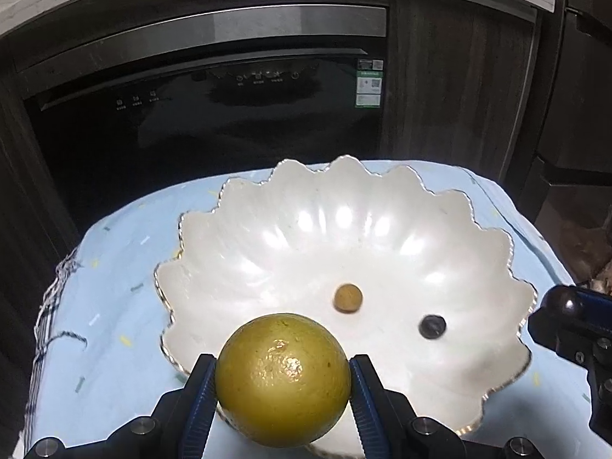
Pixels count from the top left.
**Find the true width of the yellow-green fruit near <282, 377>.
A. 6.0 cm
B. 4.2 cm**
B

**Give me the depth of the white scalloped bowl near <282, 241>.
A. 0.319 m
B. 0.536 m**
A

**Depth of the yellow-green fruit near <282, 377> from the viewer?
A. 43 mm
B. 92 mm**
B

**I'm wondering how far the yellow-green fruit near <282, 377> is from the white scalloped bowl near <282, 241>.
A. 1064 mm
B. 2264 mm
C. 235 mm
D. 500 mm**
C

